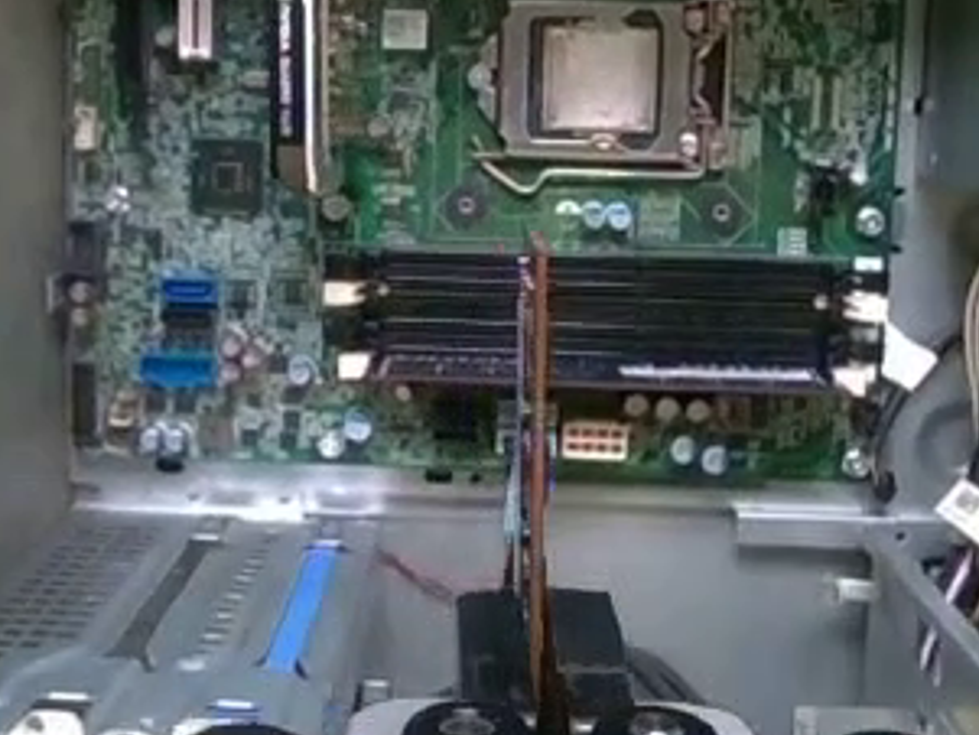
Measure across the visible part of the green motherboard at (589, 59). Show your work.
Actual span: about 24.4 cm
Edge pixels: (68, 34), (899, 75)
Span in pixels = sqrt((899 - 68)^2 + (75 - 34)^2) = 832 px
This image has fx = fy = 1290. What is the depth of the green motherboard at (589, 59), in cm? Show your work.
Depth = focal length * actual span / span in pixels = 1290 * 24.4 / 832 = 37.8 cm
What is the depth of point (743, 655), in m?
0.41
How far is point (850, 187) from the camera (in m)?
0.38
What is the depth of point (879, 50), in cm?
37.1
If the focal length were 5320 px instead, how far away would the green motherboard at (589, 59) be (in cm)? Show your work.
Depth = focal length * actual span / span in pixels = 5320 * 24.4 / 832 = 156.0 cm
